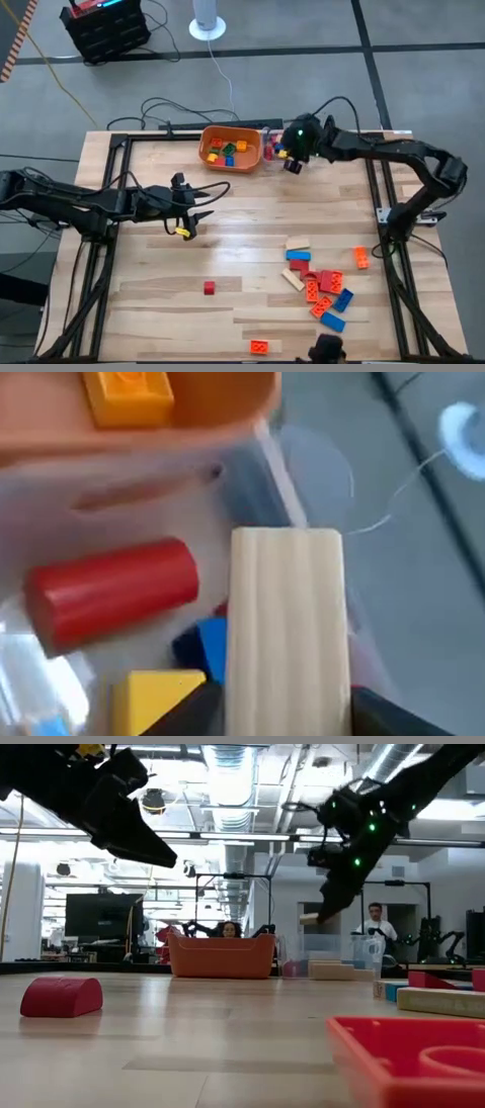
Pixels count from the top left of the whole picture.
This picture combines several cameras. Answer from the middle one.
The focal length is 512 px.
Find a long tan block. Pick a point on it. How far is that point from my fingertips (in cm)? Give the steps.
Where the fingertips would meet: pixel (284, 704), depth ≈ 10.9 cm
Long tan block: pixel (282, 661), depth ≈ 9.8 cm
Ahead = object depth - fingertip depth = 9.8 - 10.9 = -1.1 cm
Right of the fingertips ≈ -0.1 cm
Down from the fingertips ≈ -1.0 cm
Distance = sqrt(ahead^2 + right^2 + down^2) = sqrt((-1.1)^2 + (-0.1)^2 + (-1.0)^2) = 1.5 cm
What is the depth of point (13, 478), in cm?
13.9
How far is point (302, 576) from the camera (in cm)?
10.6
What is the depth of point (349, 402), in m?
1.521
